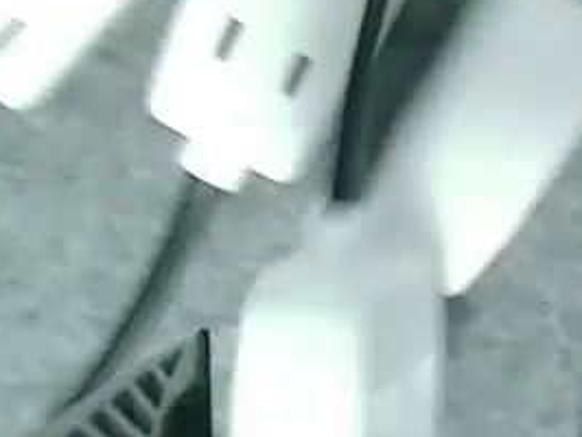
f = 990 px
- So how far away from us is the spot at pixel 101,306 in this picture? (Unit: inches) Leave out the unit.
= 7.7
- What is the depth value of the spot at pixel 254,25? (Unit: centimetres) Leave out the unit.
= 15.8
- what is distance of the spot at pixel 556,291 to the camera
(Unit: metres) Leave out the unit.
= 0.184
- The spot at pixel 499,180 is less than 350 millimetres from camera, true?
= Yep
